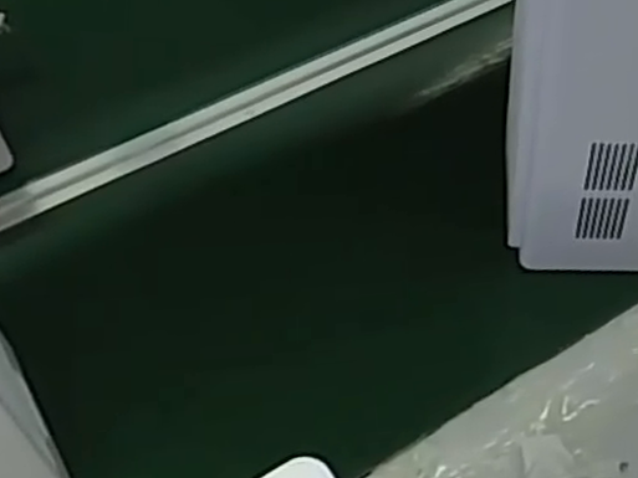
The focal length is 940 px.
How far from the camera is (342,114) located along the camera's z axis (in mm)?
973

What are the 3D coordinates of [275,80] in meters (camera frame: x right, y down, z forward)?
(-0.045, -0.175, 1.046)

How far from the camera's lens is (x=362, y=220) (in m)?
0.965

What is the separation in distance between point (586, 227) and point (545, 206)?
0.142 feet

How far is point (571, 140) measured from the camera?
0.722m

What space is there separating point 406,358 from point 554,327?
0.154 m

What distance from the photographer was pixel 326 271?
0.983 meters

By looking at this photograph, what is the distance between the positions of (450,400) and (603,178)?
300 mm

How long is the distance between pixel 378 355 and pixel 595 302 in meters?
0.227

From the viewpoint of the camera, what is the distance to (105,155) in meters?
1.021

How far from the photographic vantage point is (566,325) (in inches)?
35.02

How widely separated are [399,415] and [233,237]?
0.253 m

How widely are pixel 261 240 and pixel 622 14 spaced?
0.485 meters

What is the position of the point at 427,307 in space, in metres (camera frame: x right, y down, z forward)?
(0.111, 0.069, 0.943)

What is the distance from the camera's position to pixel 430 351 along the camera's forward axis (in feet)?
3.085

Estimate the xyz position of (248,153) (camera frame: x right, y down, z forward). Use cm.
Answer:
(-7.1, -8.9, 99.2)

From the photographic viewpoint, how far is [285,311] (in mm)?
994

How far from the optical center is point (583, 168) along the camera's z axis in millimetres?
745
